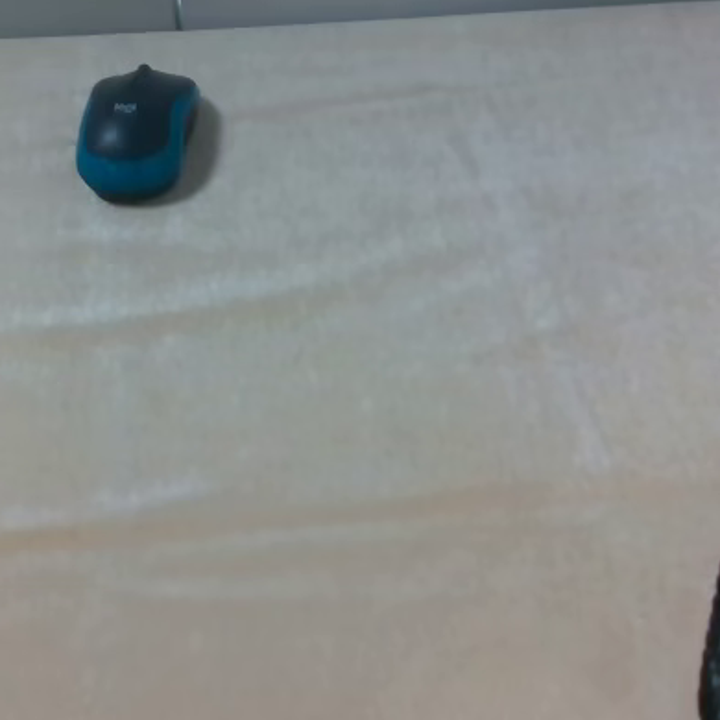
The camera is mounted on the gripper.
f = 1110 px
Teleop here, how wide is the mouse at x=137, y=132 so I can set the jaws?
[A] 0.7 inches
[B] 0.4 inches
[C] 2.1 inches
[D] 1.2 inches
C
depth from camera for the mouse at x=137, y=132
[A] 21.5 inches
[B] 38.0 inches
A
